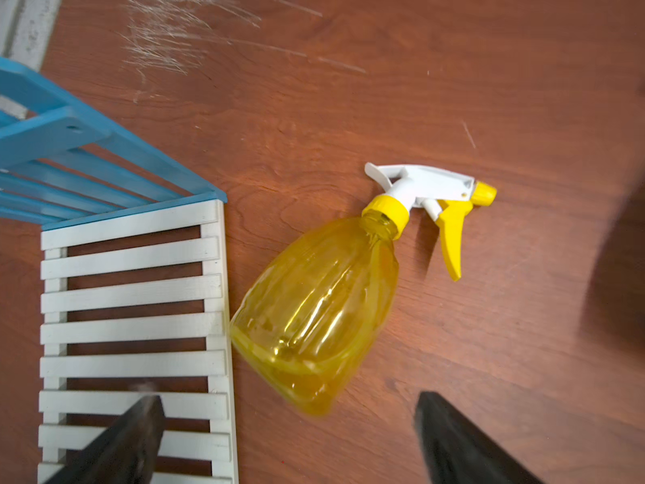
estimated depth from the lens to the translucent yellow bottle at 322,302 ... 16 centimetres
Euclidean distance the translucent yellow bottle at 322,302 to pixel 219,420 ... 15 centimetres
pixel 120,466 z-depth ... 6 centimetres
